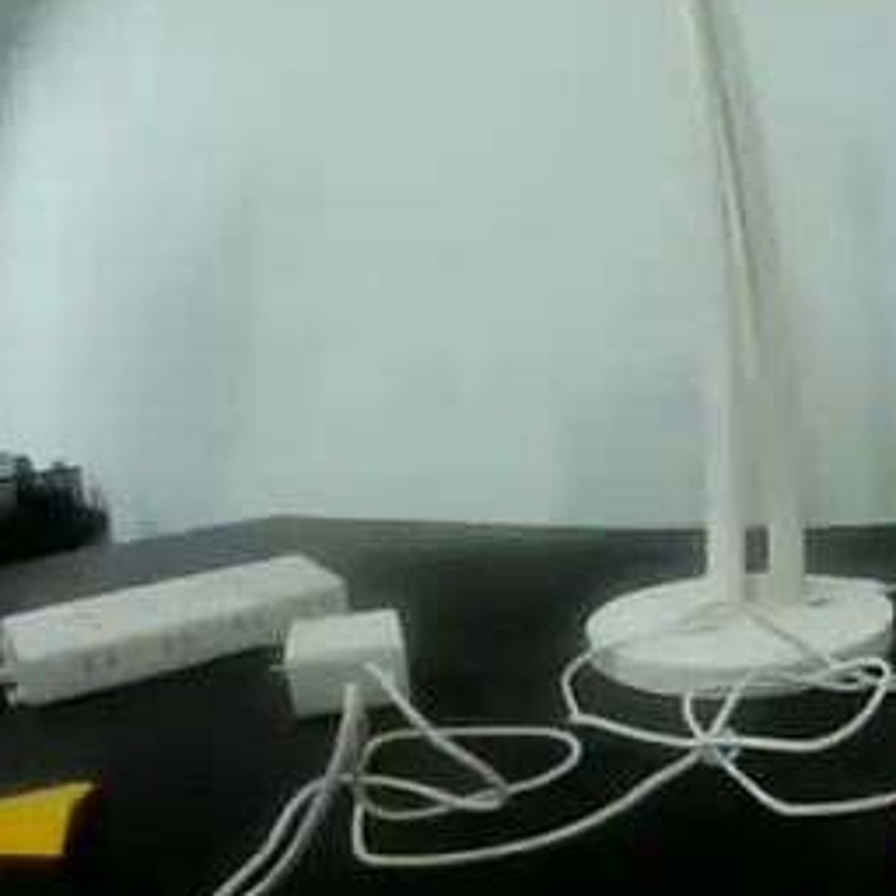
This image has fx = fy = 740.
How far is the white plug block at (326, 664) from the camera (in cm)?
30.7
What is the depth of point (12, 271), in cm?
185.2
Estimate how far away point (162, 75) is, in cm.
118.9
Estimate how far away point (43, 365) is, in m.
1.687
